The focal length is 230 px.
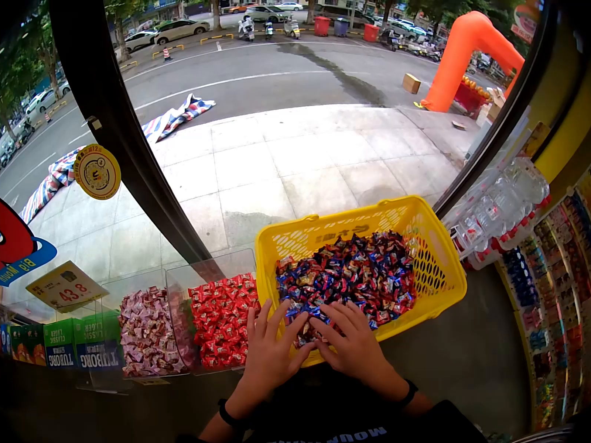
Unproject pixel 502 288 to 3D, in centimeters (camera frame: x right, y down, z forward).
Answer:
(258.6, 80.2, 183.6)

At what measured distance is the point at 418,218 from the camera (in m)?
0.581

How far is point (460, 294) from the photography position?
0.425m

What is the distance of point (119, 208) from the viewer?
1.919 meters

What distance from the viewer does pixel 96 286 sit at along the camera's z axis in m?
0.486

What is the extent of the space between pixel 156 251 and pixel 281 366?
6.122ft

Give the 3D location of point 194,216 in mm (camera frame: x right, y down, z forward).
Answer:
(-934, -53, 1945)

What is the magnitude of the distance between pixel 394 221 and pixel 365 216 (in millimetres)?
128

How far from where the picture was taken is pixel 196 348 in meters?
0.530

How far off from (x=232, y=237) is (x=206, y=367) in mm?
1381

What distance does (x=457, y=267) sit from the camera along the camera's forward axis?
45.9 cm

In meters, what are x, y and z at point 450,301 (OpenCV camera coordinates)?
(0.372, 0.186, 0.423)

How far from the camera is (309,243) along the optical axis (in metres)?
0.590

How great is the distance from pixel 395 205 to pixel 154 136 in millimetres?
3966

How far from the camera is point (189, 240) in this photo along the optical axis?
0.592m

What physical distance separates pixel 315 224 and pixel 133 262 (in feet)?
5.999

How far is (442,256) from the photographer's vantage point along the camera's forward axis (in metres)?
0.511

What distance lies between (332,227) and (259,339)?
0.321 m
